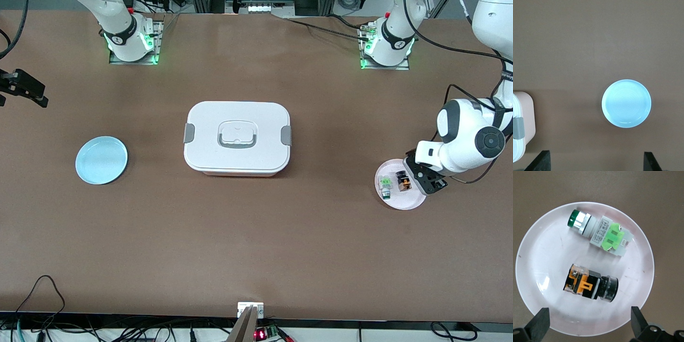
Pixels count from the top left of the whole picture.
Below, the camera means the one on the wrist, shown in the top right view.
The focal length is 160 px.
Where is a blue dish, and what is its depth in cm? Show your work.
Pixel: (626, 103)
Edges: (601, 103), (651, 103)
Span in pixels = 651 - 601 = 50 px
Actual span ≈ 18.4 cm
Distance = focal length × actual span / span in pixels = 160 × 18.4 / 50 = 58.9 cm
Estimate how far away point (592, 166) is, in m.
0.65
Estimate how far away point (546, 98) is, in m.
0.61
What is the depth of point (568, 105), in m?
0.62
